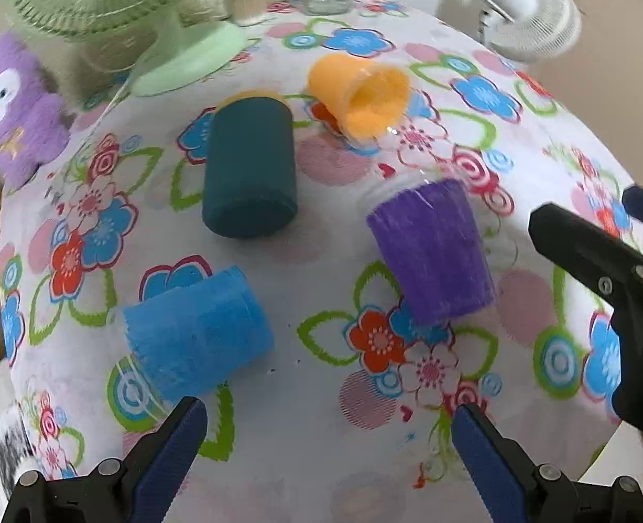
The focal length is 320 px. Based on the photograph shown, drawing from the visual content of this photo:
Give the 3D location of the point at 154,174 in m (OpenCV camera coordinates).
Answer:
(-0.157, -0.088, 0.271)

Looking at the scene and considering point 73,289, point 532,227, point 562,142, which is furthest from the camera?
point 562,142

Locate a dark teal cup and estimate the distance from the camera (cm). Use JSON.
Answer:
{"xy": [251, 171], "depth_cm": 19.5}

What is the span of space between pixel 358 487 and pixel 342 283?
0.135 m

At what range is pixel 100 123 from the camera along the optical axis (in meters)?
0.326

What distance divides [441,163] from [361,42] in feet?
0.738

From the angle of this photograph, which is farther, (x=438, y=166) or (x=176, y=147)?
(x=176, y=147)

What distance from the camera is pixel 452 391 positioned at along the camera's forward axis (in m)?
0.182

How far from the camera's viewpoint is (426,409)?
0.585 feet

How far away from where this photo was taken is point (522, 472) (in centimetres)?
5.9

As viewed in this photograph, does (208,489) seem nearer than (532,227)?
No

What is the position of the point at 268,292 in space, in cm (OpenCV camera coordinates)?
(-3.6, 2.1, 21.6)

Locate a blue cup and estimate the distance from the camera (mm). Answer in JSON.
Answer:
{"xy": [196, 331], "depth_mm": 149}

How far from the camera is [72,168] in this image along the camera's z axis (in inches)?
11.73

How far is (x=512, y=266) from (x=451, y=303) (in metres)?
0.095

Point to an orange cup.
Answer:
[361,95]

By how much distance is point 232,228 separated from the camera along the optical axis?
0.690 feet

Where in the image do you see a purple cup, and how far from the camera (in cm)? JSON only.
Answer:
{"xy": [432, 252], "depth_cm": 15.9}

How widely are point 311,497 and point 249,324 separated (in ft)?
0.381

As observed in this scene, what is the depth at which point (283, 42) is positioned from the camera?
13.88 inches

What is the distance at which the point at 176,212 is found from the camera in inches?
9.86
